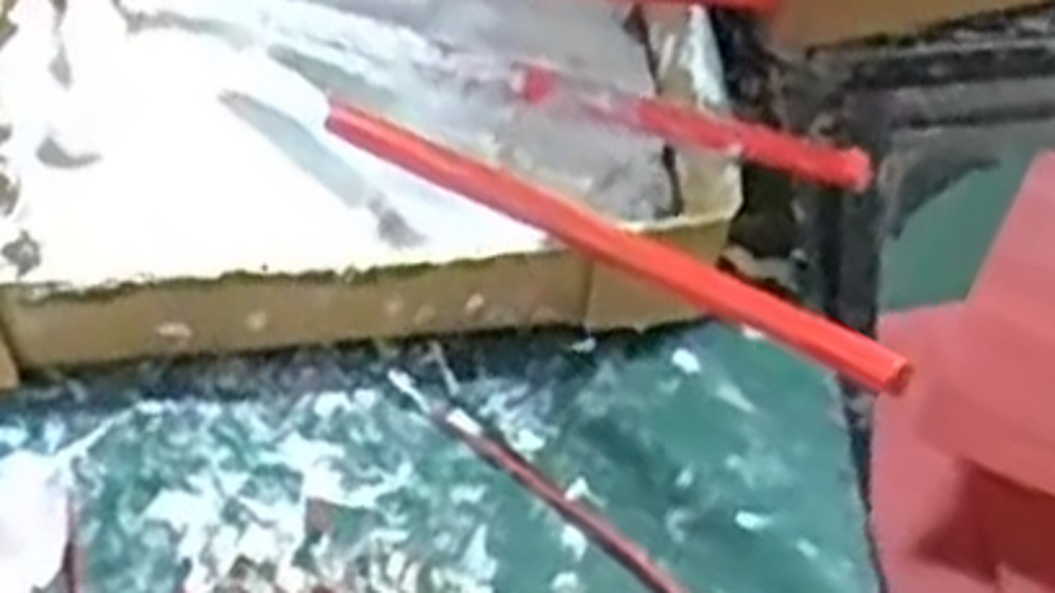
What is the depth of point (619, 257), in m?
0.462
